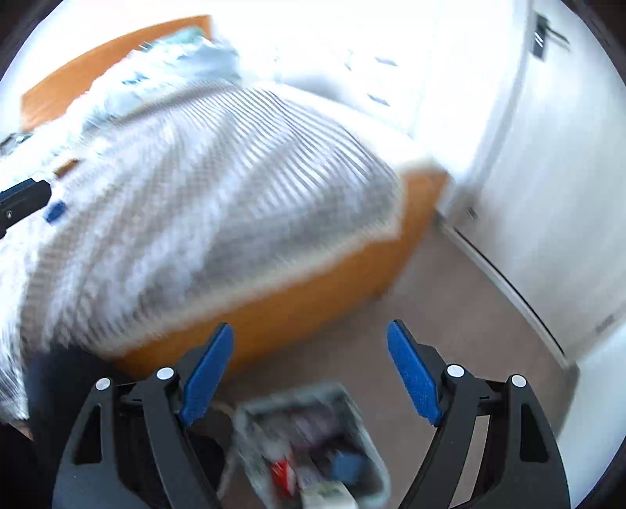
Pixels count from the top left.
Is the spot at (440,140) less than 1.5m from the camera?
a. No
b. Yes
b.
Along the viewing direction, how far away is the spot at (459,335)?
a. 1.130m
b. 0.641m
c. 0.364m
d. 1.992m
b.
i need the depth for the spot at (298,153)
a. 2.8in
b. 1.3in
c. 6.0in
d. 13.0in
d.
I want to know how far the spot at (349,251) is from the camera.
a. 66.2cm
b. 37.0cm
b.
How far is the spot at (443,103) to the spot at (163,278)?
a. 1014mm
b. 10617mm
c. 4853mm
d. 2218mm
a.
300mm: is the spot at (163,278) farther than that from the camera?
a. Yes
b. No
b.
